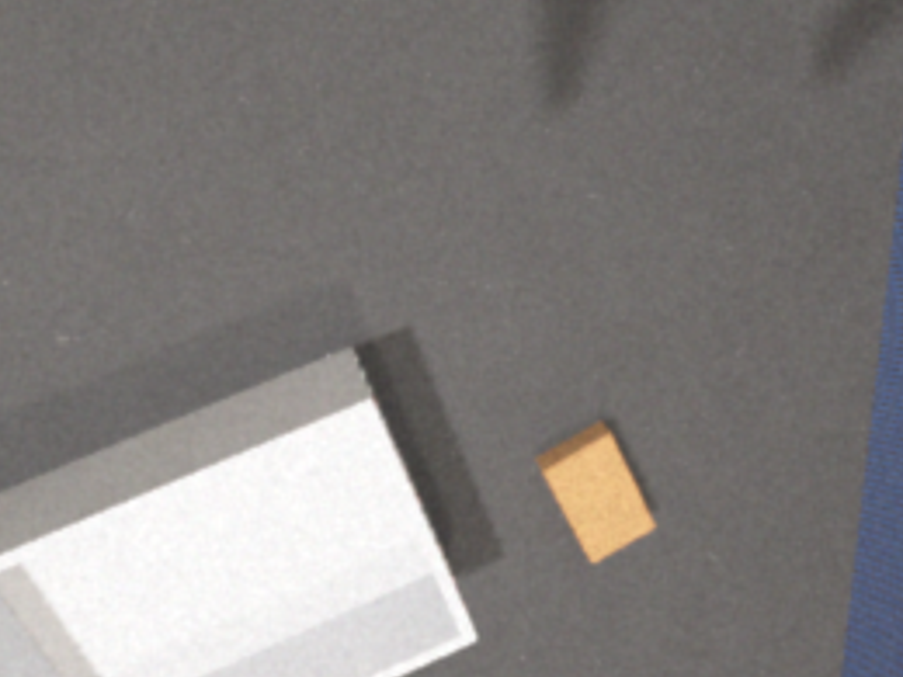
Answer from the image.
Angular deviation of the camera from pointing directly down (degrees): 24
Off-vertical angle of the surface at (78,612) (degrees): 90
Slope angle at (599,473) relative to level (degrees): 0
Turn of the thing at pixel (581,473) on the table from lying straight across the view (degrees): 63
